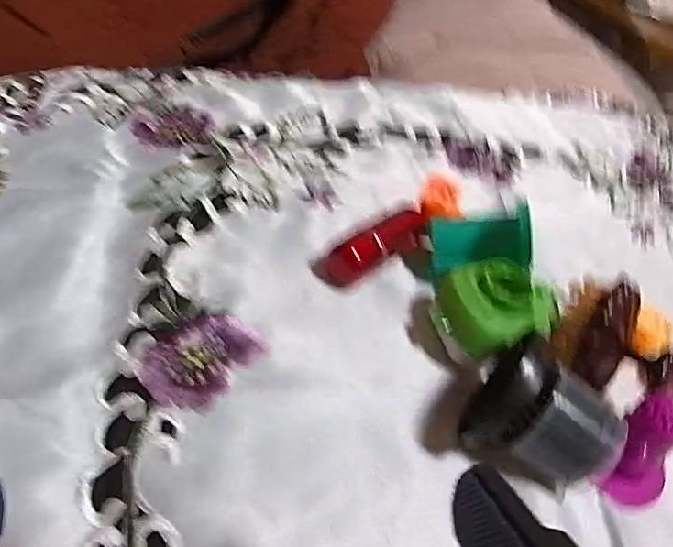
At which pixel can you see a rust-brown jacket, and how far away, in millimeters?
(146, 21), 639 millimeters

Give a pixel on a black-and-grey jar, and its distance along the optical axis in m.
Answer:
(541, 418), 0.216 m

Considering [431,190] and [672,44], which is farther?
[672,44]

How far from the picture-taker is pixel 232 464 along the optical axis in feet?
0.72

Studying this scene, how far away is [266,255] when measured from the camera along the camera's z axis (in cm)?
31.5

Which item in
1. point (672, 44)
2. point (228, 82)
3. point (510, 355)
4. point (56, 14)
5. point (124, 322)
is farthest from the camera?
point (672, 44)

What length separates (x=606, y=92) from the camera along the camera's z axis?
0.65 m

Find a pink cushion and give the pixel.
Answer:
(496,28)

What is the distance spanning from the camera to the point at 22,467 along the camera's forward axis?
0.20m

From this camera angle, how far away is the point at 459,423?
0.837 ft

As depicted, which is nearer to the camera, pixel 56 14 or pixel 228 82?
pixel 228 82

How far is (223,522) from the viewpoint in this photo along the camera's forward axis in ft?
0.66

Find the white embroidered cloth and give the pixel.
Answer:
[292, 423]

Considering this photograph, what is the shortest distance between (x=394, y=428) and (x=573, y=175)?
31.4cm

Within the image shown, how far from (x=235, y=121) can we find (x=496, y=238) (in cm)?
22.3

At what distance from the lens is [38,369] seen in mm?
237

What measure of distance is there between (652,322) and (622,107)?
1.339 ft

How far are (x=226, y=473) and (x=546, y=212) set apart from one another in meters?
0.30

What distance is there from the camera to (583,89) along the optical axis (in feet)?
2.09

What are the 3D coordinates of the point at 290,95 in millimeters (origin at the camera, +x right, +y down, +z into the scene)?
(-36, -152, 465)

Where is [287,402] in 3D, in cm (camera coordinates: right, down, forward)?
(-2.1, 5.8, 24.7)
